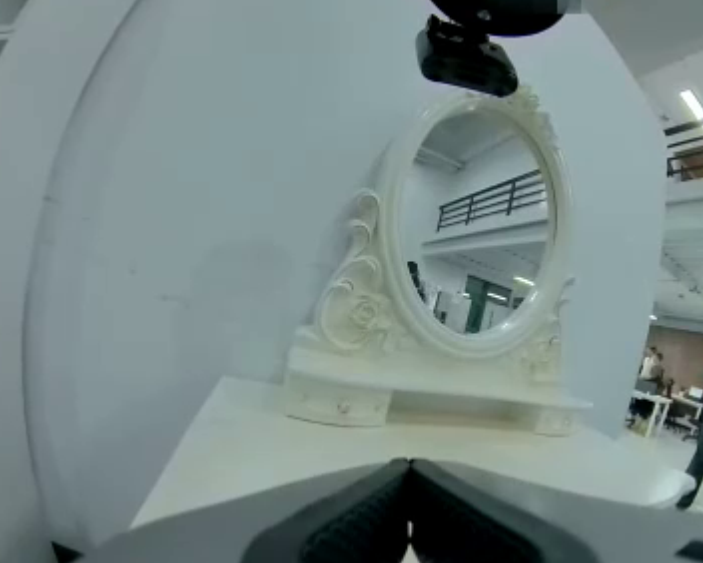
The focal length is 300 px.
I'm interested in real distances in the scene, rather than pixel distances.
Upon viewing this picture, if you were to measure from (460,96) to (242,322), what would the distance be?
687 mm

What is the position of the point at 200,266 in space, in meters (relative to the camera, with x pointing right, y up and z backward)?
(-0.299, 0.033, -0.581)

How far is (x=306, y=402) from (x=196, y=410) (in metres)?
0.285

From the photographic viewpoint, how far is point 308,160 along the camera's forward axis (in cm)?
61.1

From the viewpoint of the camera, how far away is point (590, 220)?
72.6 centimetres

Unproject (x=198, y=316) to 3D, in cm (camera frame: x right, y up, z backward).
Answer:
(-30.6, -6.5, -57.9)

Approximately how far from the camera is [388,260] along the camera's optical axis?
58.6 cm

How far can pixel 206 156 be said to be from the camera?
1.898ft

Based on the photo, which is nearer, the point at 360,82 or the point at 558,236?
the point at 360,82

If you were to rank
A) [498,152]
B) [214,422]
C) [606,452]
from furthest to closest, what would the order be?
[498,152], [606,452], [214,422]

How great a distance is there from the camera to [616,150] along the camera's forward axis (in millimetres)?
767

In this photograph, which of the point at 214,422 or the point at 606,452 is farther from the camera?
the point at 606,452

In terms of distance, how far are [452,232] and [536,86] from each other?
0.533 metres

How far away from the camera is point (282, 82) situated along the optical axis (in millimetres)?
596

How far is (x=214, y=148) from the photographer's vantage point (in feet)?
1.903

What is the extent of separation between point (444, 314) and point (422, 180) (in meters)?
0.309

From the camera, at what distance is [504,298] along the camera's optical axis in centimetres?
69.4
